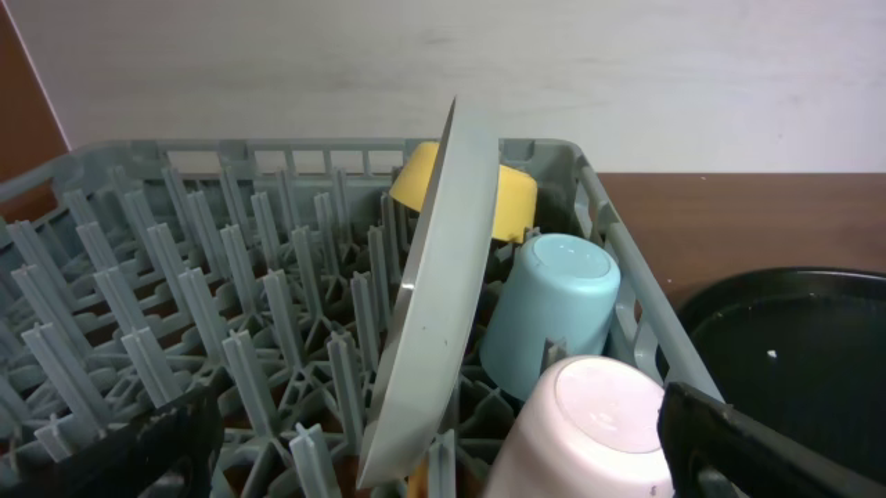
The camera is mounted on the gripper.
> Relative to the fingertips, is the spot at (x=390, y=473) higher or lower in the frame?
In the frame, the spot at (x=390, y=473) appears lower than the fingertips.
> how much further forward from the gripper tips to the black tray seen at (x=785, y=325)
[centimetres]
22 cm in the pointing direction.
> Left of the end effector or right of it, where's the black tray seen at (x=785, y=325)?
For the black tray seen at (x=785, y=325), it's right.
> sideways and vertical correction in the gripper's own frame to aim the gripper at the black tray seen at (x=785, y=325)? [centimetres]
You'd move 27 cm to the right and 13 cm down.
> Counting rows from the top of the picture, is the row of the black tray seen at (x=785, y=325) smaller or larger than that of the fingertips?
The row number is smaller for the black tray seen at (x=785, y=325).
